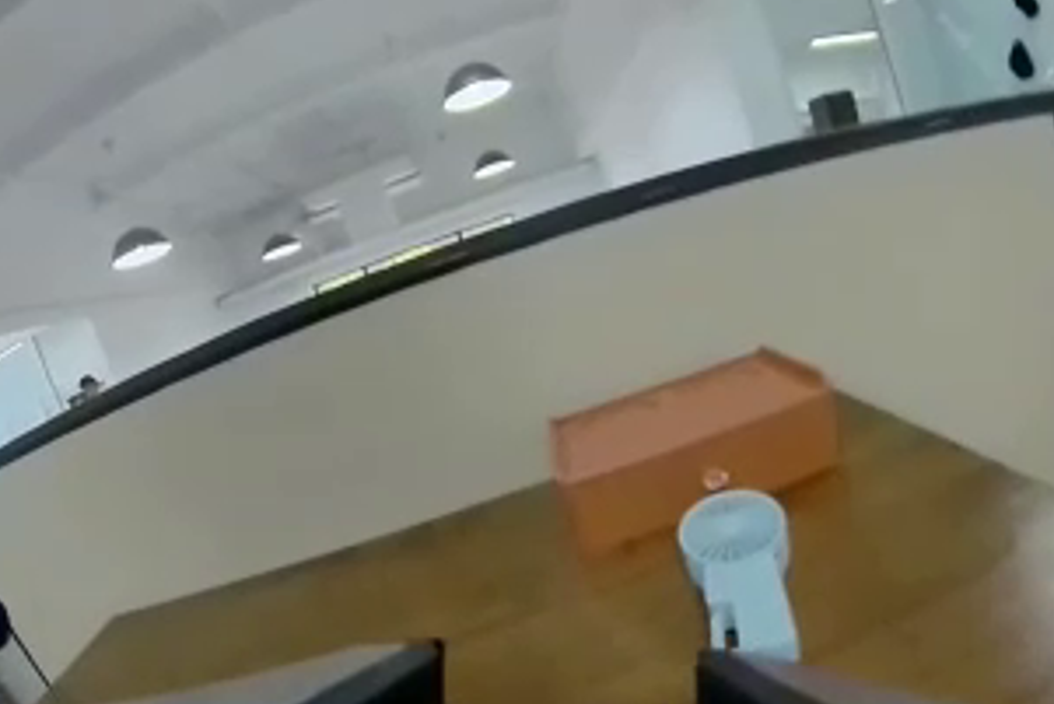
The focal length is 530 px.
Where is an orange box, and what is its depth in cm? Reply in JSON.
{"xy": [695, 450], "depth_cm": 41.6}
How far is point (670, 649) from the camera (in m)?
0.31
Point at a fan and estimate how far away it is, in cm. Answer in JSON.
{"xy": [740, 562], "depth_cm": 30.6}
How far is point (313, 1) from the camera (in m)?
3.10
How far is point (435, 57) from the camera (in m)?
4.23
